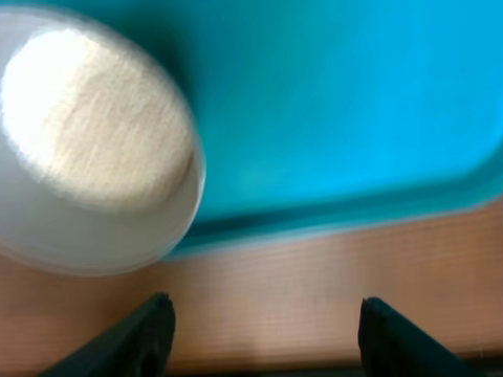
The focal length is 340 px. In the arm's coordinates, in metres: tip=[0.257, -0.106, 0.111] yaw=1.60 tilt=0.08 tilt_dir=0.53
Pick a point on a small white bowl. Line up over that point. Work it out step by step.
Small white bowl: pixel (71, 240)
Where the gripper would land: (259, 147)
Error right in the image ≈ -0.102 m
Error up in the image ≈ -0.040 m
Image right, in the arm's axes = (cos(yaw), sin(yaw)) = (cos(1.60), sin(1.60)) = (-0.029, 1.000)
Image up, in the arm's axes = (-sin(yaw), cos(yaw)) = (-1.000, -0.029)
Move = error right × image right + error up × image up = -0.102 × (-0.029, 1.000) + (-0.040) × (-1.000, -0.029) = (0.043, -0.101) m
Target = tip + move = (0.257, -0.106) + (0.043, -0.101) = (0.300, -0.207) m
Distance to move = √(0.043² + (-0.101)²) = 0.110 m
Lined up before the move (within 0.02 m)? 0.110 ≥ 0.02, so no
